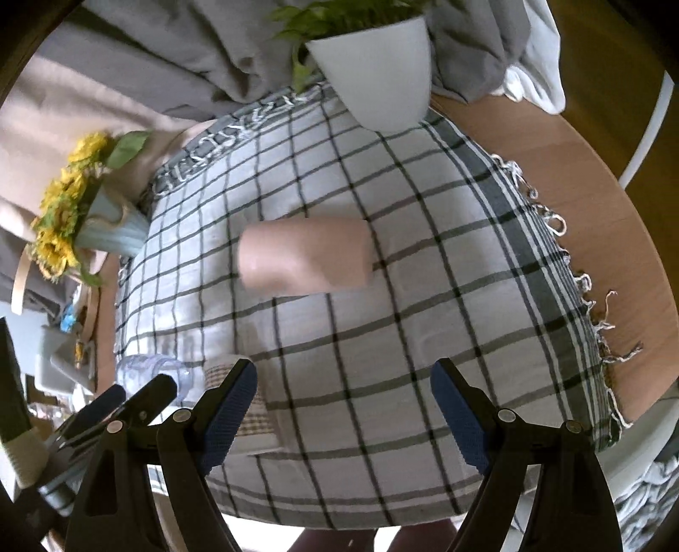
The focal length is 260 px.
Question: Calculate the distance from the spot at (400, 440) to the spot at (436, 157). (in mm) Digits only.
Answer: 291

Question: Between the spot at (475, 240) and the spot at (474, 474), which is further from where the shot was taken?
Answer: spot at (475, 240)

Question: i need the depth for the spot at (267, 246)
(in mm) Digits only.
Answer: 207

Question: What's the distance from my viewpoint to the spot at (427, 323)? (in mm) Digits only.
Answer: 213

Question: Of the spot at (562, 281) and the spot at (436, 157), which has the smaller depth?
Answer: spot at (562, 281)

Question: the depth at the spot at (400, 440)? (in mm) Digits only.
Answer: 189

